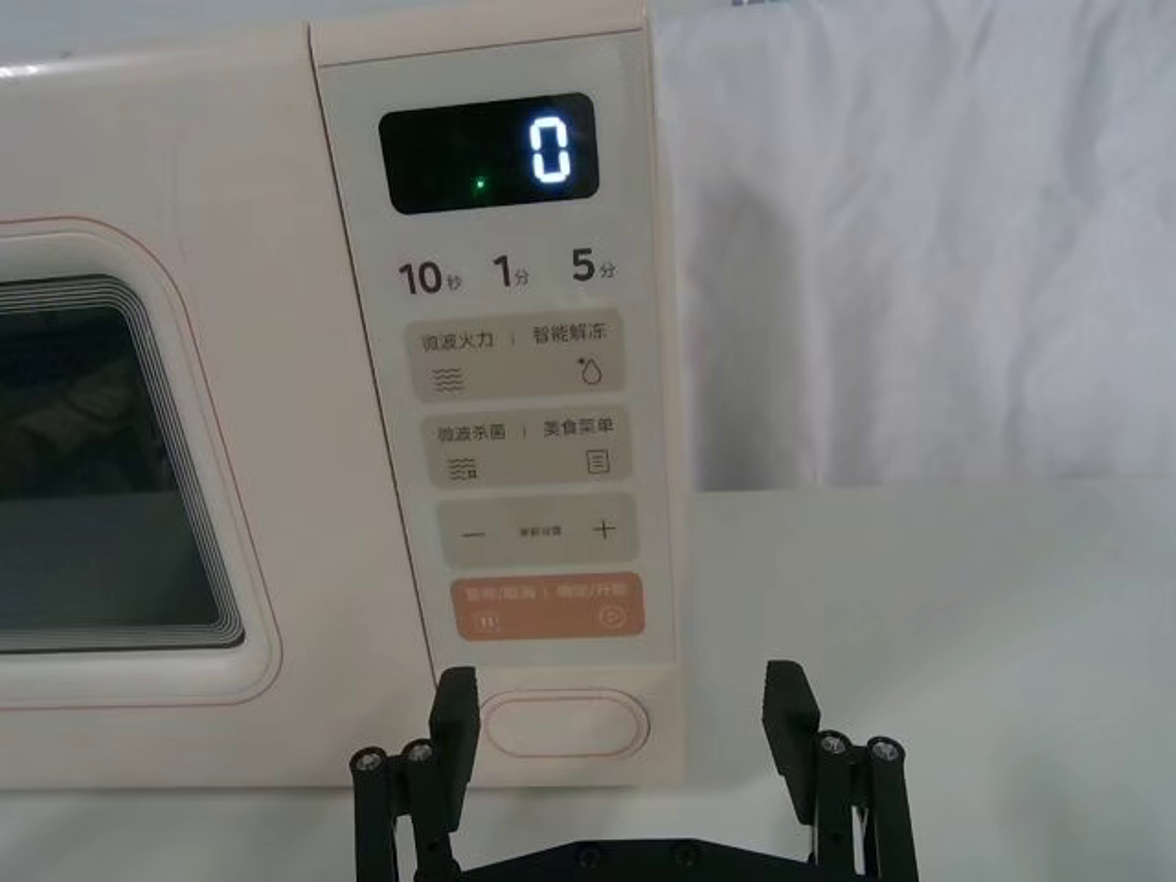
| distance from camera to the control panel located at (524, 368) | 0.195m |
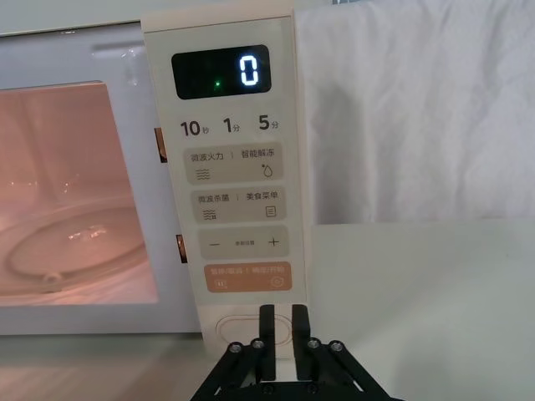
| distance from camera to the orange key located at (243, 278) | 0.224m |
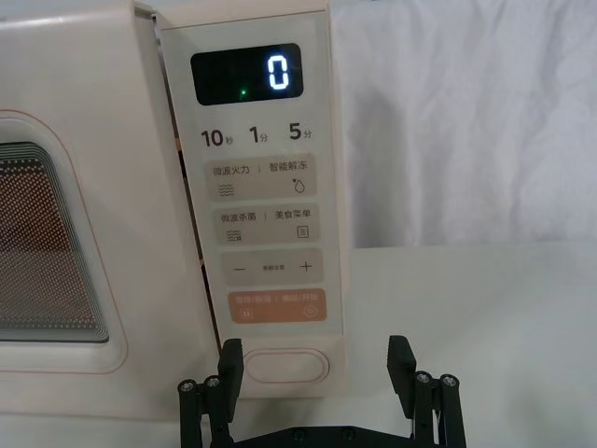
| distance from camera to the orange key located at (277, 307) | 0.222m |
